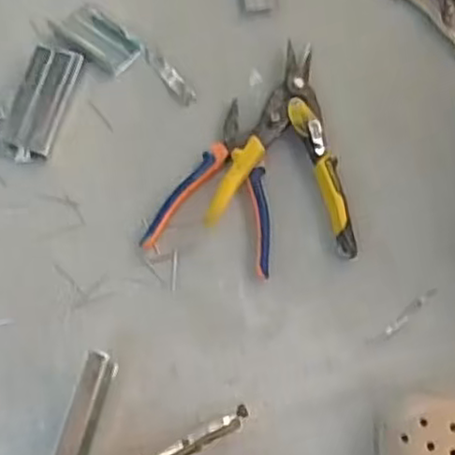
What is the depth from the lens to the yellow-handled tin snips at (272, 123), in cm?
70.4
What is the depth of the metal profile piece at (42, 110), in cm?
73.1
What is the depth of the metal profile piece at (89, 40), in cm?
76.1
